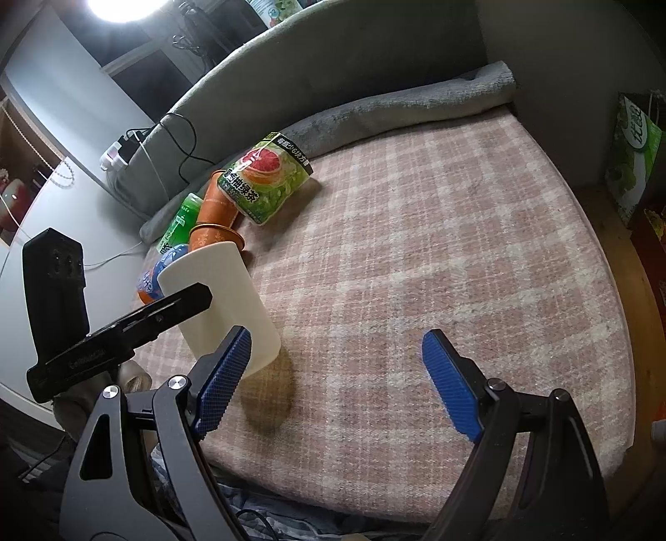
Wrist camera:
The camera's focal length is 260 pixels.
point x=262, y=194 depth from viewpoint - 27.6 cm
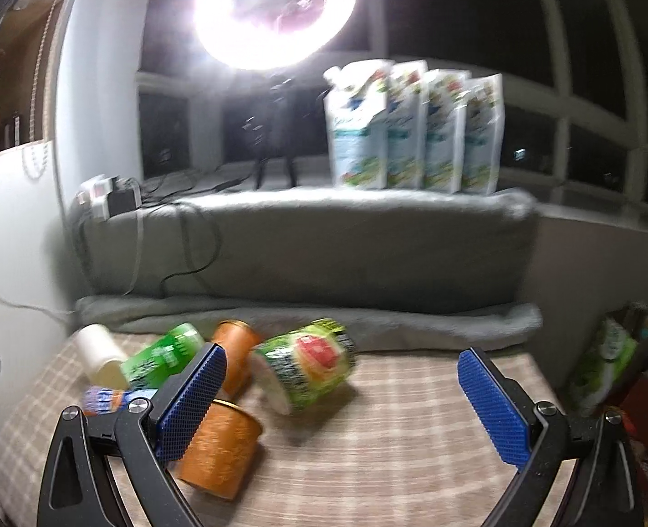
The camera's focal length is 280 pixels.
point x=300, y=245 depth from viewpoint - 38.4 cm
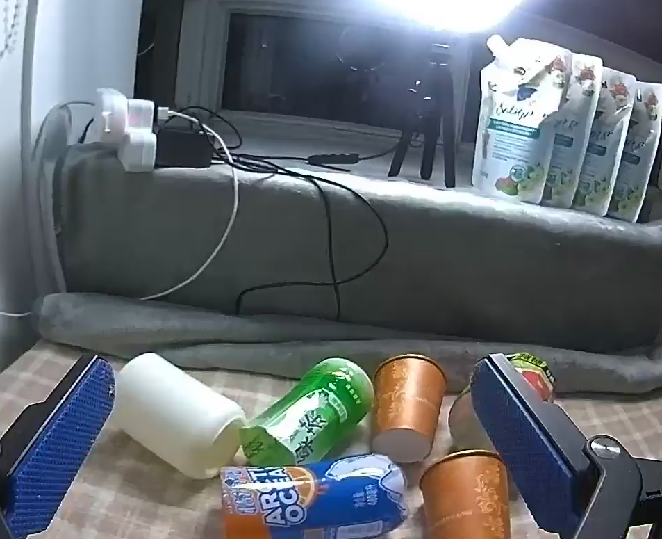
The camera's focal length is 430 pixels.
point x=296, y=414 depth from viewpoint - 32.8 cm
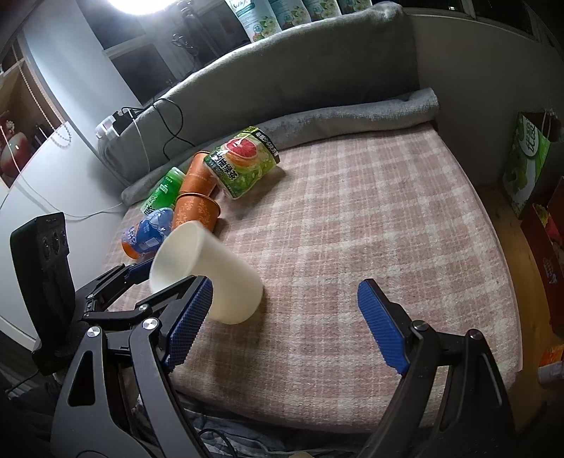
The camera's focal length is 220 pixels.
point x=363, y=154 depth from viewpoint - 29.7 cm
